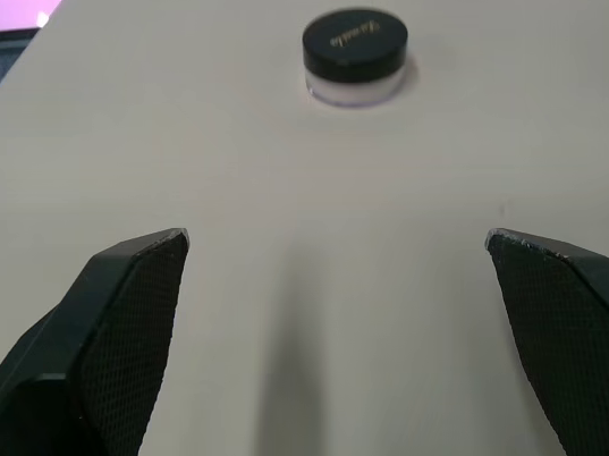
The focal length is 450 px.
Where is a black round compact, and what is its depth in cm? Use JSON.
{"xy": [354, 48], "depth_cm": 21.1}
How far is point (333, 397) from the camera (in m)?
0.132
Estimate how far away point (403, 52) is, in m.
0.214
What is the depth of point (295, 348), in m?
0.143
